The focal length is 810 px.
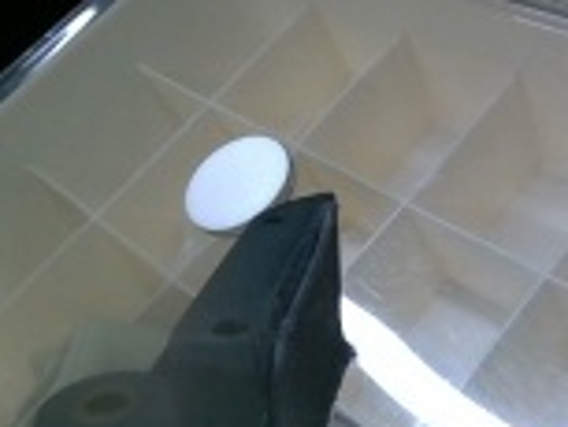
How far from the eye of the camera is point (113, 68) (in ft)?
1.215

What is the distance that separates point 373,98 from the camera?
0.311 metres

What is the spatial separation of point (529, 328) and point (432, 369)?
0.185ft

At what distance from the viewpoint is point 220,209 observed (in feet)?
0.815

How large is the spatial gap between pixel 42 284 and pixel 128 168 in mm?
74

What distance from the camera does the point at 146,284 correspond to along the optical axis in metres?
0.311

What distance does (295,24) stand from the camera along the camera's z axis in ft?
1.146

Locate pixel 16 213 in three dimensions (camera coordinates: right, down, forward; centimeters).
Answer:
(-10.7, 0.0, 36.4)

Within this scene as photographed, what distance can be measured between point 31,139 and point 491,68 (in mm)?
194

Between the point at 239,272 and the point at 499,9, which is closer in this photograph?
the point at 239,272

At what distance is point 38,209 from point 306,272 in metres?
0.300

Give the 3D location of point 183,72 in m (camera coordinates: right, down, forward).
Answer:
(-0.043, -0.064, 0.383)

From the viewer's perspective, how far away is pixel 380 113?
1.032 ft

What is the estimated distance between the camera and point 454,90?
308 millimetres

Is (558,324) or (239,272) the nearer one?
(239,272)

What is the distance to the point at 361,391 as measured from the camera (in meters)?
0.266

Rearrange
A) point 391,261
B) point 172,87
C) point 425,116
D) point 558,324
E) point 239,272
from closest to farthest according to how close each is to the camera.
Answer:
point 239,272, point 558,324, point 391,261, point 425,116, point 172,87

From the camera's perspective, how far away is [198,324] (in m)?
0.078

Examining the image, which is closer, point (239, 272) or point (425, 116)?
point (239, 272)

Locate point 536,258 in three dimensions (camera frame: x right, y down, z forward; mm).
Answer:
(89, 16, 275)

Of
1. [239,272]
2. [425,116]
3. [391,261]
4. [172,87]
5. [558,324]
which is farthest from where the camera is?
[172,87]

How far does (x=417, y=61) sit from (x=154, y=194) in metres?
0.117

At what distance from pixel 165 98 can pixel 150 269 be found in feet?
0.336
